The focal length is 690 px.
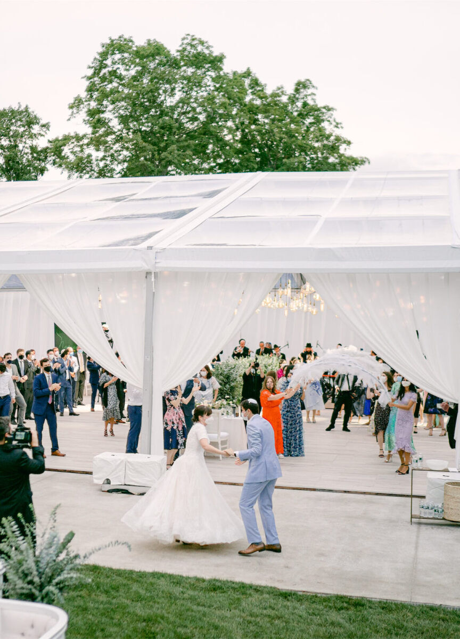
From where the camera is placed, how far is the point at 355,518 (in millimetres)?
8125

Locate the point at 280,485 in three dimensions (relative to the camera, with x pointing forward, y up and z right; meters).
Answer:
(9.84, -2.35, 0.72)

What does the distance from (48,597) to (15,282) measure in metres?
14.3

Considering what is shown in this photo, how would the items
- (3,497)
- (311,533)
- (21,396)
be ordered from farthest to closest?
(21,396) → (311,533) → (3,497)

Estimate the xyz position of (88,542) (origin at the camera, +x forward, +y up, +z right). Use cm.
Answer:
(696, -224, -142)

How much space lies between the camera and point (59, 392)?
17672 millimetres

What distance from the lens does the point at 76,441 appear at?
13453 millimetres

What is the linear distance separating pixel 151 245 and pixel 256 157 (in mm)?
20056

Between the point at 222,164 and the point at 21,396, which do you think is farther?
the point at 222,164

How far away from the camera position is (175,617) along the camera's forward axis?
517cm

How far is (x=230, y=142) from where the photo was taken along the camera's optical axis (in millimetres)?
27406

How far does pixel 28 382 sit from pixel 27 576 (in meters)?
12.6

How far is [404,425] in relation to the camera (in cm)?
1052

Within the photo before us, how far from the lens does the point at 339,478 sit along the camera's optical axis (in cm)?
1048

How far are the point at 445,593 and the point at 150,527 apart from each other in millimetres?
2755

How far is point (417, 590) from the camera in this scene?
5898 mm

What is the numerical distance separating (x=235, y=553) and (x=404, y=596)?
1766mm

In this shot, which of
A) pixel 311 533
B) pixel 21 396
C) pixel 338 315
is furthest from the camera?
pixel 21 396

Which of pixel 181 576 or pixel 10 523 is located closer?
pixel 10 523

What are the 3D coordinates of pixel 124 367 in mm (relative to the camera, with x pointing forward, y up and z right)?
(9984, -694, -1522)

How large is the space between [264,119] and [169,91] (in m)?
4.04

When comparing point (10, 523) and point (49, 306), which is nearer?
point (10, 523)

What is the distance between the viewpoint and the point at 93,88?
1091 inches
